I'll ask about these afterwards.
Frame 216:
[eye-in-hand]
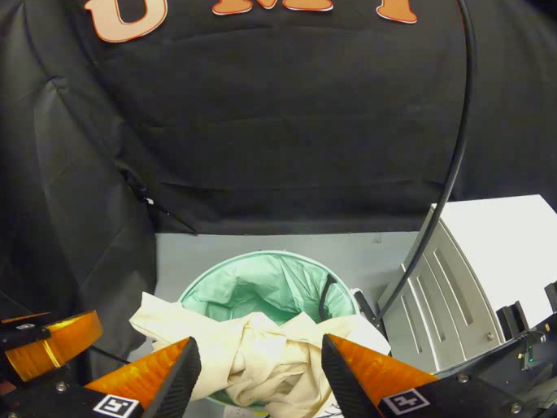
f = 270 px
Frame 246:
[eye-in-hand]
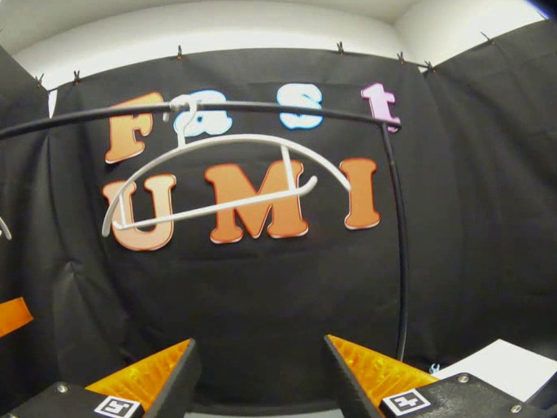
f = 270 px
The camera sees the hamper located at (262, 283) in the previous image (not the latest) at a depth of 66.9 centimeters.
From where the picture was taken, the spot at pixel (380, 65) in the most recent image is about 110.9 centimeters away.
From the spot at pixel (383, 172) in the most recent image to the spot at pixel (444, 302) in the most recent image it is 84.7 centimeters.
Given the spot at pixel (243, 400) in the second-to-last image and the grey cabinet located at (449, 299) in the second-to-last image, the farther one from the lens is the grey cabinet located at (449, 299) in the second-to-last image.
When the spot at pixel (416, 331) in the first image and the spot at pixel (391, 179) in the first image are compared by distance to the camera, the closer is the spot at pixel (416, 331) in the first image.
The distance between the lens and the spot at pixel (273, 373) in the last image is 102.4 centimeters.
